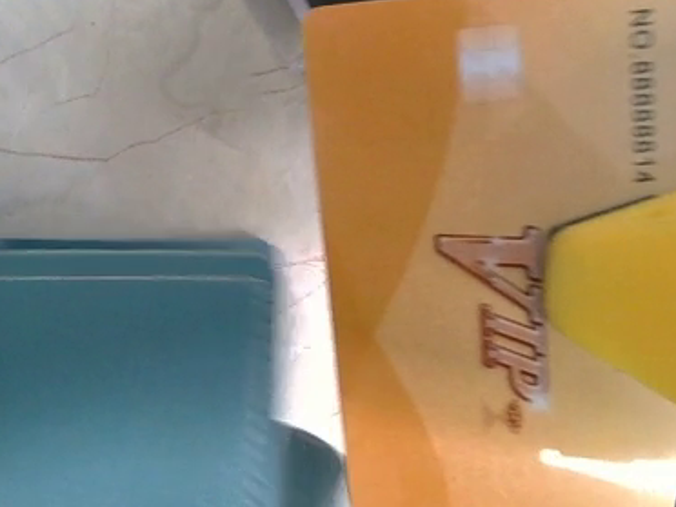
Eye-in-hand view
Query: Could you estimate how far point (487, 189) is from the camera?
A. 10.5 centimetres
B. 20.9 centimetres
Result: A
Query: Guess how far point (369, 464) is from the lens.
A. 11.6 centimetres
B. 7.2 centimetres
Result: A
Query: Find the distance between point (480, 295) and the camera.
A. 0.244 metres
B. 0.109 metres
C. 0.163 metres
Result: B
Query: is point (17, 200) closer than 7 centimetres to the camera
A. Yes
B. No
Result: B
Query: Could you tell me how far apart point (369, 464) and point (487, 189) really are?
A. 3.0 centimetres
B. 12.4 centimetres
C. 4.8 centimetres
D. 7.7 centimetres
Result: C
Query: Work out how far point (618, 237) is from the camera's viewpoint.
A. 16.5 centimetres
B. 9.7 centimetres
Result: B
